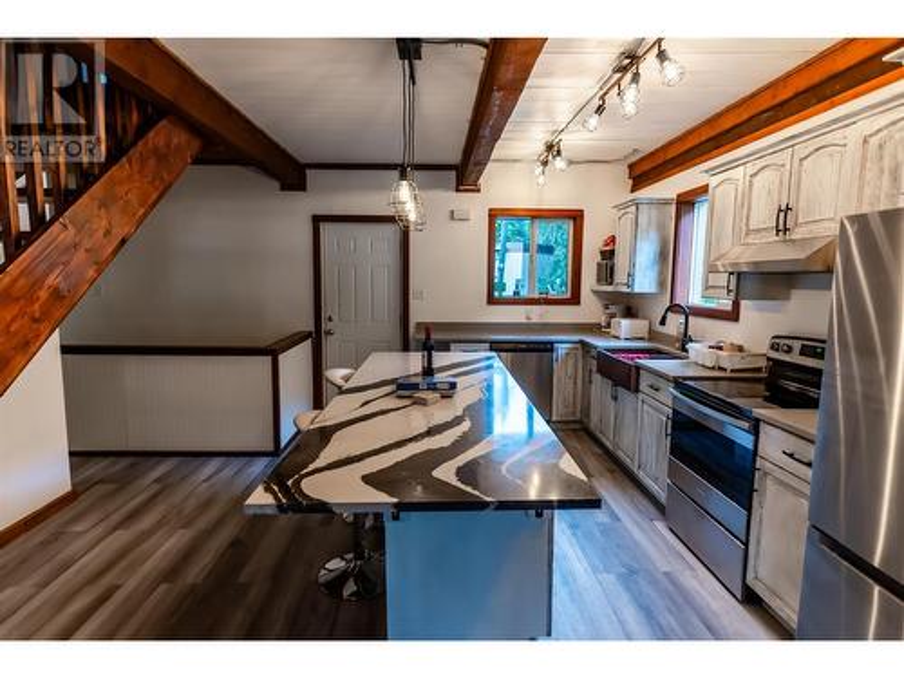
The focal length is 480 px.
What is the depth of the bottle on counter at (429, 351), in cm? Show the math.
Opposite edges: (428, 325), (428, 377)
Physical size ≈ 29.5 cm
Size in the image = 377 - 325 = 52 px
Distance from the camera = focal length × physical size / size in the image = 480 × 29.5 / 52 = 272.3 cm
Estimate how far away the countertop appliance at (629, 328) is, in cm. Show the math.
Opposite edges: (610, 328), (649, 329)
Physical size ≈ 37.4 cm
Size in the image = √((649 - 610)² + (329 - 328)²) = 39 px
Distance from the camera = focal length × physical size / size in the image = 480 × 37.4 / 39 = 460.3 cm
